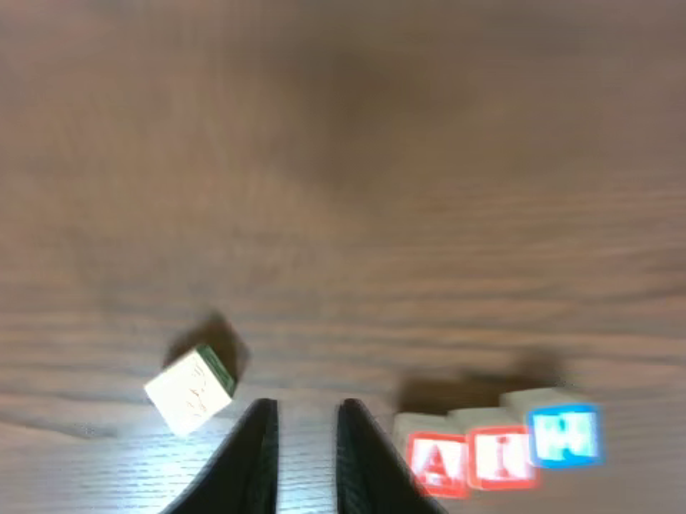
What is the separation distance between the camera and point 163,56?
246 millimetres

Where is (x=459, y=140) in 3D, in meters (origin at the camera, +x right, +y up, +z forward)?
(0.065, 0.065, 0.267)

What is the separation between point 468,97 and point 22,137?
24.7cm

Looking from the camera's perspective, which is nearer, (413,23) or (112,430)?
(112,430)

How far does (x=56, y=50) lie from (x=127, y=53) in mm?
39

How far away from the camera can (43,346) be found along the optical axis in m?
0.236

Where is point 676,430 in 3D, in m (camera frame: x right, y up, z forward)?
(0.189, -0.099, 0.279)

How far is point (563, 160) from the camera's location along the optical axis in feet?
0.900

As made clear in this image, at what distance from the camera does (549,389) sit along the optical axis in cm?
26.7

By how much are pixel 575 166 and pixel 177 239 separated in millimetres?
227

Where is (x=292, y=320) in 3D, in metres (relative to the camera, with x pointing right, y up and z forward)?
(-0.028, -0.035, 0.253)

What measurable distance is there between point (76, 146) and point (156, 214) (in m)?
0.057

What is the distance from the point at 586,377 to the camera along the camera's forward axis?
27.3cm

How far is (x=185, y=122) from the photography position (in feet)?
0.811

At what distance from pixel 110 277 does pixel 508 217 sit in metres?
0.222

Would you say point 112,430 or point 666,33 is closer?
point 112,430

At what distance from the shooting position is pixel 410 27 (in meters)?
0.264

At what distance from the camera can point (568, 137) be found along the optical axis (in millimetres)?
275

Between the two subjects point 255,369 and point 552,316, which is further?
point 552,316

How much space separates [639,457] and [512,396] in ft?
0.282

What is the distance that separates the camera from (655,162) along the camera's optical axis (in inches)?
11.07
